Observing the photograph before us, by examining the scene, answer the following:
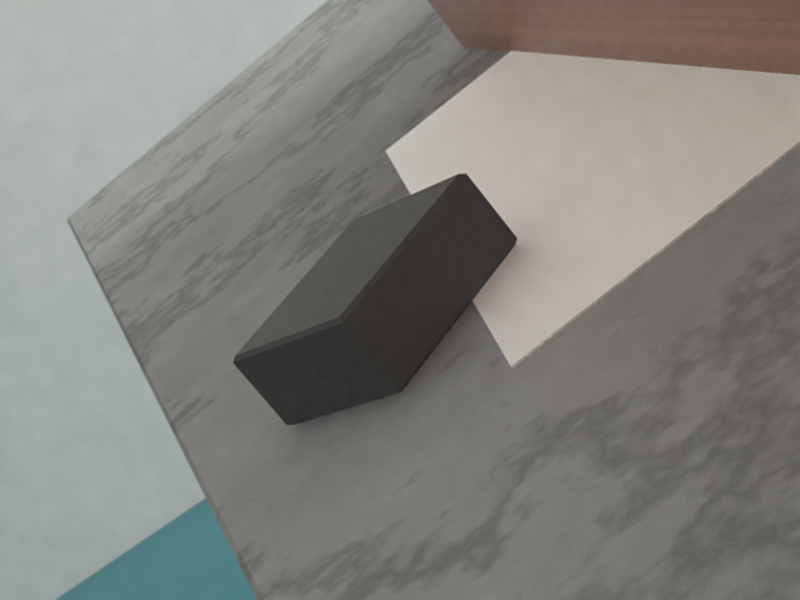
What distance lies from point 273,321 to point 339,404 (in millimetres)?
31

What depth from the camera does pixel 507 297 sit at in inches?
17.57

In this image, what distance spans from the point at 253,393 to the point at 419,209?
0.308 ft

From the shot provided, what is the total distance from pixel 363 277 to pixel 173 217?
42.9 centimetres

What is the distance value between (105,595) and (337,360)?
335.4cm

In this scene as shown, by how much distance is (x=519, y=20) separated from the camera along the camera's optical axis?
625 mm

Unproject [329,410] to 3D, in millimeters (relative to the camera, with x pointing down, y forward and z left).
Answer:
(28, 461, 18)

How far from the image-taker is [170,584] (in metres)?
3.48

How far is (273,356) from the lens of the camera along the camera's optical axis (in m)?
0.46

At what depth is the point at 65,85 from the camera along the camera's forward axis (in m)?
3.45

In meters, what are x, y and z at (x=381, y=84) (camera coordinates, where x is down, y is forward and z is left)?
(-0.093, 0.787, 0.008)

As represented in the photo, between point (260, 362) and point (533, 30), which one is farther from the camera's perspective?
point (533, 30)

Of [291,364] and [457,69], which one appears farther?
[457,69]

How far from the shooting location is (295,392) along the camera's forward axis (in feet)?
1.52

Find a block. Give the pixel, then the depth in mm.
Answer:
(377, 302), 442 mm

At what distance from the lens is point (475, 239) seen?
466 millimetres

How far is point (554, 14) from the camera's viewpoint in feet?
1.91

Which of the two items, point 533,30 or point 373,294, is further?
point 533,30
